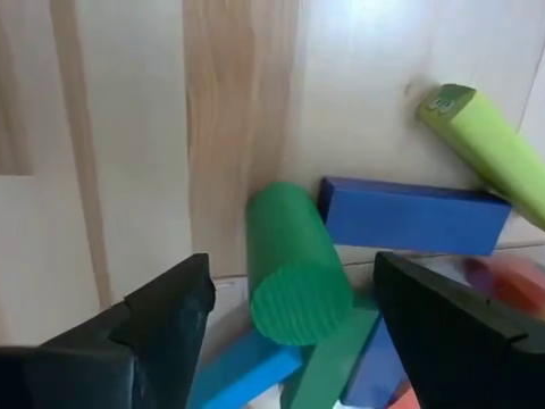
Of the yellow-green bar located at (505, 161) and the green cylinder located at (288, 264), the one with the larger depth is the yellow-green bar.
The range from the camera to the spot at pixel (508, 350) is 6.3cm.
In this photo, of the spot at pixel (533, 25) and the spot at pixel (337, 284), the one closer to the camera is the spot at pixel (337, 284).
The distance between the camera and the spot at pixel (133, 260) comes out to 15.9cm.
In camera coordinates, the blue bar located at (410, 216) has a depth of 14.4cm.
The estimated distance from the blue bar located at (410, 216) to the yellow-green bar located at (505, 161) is 3.7cm.
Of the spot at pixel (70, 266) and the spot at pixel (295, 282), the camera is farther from the spot at pixel (70, 266).
